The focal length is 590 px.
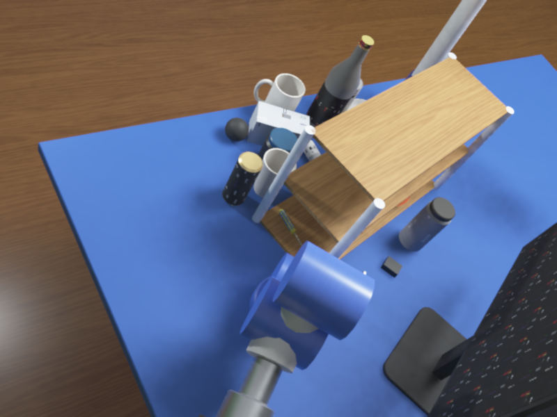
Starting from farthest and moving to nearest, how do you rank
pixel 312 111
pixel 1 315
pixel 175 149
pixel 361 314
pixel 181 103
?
pixel 181 103 → pixel 1 315 → pixel 312 111 → pixel 175 149 → pixel 361 314

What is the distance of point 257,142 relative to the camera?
4.662ft

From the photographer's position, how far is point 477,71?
6.442 feet

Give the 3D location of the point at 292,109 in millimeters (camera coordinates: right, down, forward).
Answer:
(35, -243, 1438)

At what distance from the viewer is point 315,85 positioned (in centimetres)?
276.8

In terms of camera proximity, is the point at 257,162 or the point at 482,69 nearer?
the point at 257,162

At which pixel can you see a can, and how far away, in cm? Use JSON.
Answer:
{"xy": [242, 178], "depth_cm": 122.0}

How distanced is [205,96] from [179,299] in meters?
1.490

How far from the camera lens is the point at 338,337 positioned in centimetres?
89.2

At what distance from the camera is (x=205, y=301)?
114.9 centimetres

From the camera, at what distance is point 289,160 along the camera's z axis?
112.7 centimetres

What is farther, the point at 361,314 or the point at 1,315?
the point at 1,315

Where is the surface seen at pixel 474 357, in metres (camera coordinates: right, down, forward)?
(0.345, 0.263, 1.034)

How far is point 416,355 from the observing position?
1241mm

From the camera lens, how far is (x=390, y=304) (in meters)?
1.304

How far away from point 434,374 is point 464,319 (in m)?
0.187

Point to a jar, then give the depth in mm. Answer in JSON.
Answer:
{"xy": [427, 224], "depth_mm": 1325}

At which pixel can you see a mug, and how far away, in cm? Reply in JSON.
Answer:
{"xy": [286, 86], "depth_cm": 146.5}

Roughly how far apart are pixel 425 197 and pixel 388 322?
406 millimetres

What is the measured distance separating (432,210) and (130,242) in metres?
0.654

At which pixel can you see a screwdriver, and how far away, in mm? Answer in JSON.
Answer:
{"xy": [288, 224], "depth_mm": 1302}
